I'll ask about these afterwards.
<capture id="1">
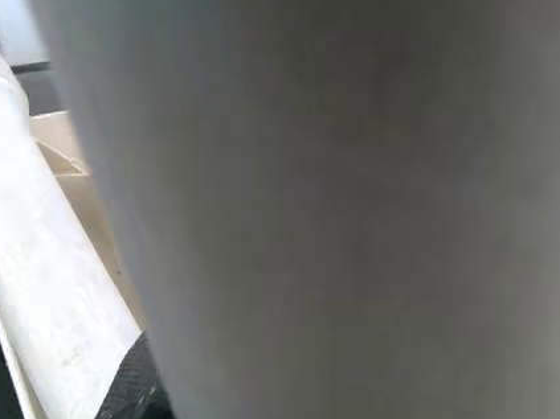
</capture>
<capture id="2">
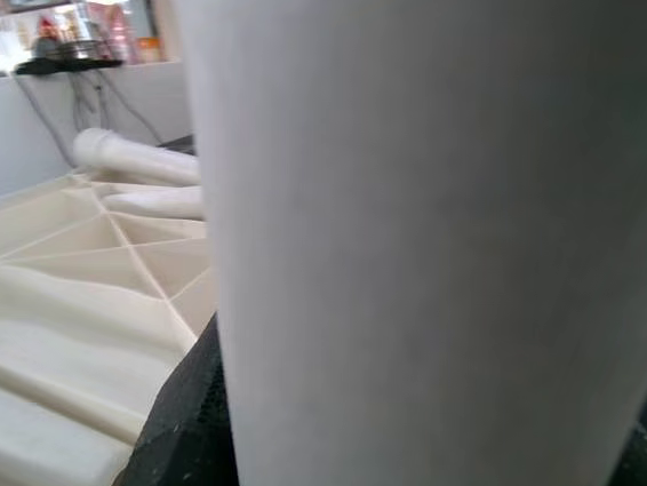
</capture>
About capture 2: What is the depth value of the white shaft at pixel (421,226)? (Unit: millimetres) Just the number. 54
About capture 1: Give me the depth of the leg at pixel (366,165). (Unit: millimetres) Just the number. 56
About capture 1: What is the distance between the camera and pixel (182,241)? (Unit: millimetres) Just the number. 65
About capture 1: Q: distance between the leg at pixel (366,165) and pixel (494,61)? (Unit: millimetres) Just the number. 17
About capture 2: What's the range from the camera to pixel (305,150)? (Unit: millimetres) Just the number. 54
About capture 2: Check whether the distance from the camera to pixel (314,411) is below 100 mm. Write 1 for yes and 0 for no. 1
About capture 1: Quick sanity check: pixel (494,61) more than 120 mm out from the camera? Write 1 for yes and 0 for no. 0
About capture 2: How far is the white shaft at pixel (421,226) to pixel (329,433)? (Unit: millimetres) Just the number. 30
